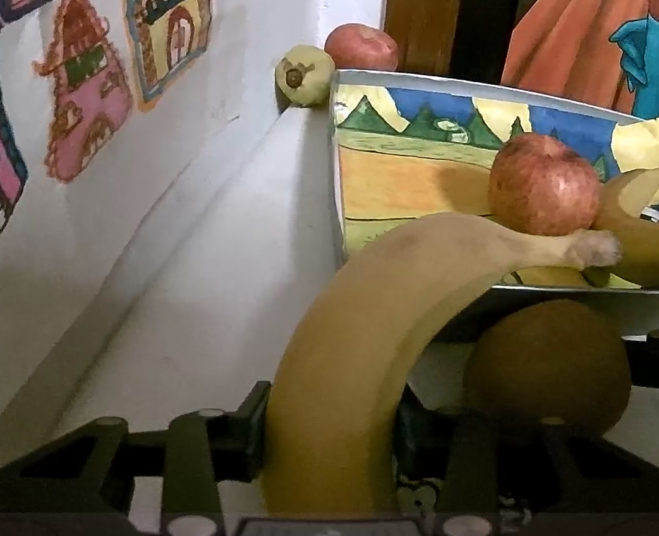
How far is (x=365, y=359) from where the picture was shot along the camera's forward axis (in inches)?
4.83

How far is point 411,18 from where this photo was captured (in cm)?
43.4

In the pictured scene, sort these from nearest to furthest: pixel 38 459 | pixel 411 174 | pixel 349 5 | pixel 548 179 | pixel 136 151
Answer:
pixel 38 459 → pixel 136 151 → pixel 548 179 → pixel 411 174 → pixel 349 5

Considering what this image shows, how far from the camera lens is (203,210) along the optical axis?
256 millimetres

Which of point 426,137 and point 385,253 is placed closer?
point 385,253

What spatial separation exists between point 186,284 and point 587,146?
35.6 centimetres

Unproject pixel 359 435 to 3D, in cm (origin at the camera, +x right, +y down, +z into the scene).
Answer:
(0.8, 4.2, 11.4)

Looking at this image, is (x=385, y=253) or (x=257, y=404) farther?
(x=385, y=253)

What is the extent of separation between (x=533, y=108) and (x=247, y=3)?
26.1 cm

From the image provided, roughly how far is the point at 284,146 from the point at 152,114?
154 mm

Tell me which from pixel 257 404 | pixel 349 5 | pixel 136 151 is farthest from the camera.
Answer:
pixel 349 5

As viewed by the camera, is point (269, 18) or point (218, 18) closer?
point (218, 18)

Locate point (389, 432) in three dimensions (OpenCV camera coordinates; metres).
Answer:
(0.016, 0.043, 0.117)

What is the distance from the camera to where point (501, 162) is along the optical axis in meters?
0.229

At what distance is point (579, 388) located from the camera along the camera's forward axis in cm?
12.8

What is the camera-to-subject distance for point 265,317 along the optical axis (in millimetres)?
201

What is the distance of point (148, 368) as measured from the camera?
175mm

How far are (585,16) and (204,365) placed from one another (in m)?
0.713

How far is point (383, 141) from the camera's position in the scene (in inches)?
13.19

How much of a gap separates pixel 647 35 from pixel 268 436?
0.781 meters

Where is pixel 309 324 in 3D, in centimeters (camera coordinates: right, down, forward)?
(-0.6, 1.7, 13.7)

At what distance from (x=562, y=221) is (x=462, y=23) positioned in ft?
1.757

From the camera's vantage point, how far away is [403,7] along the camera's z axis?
428mm
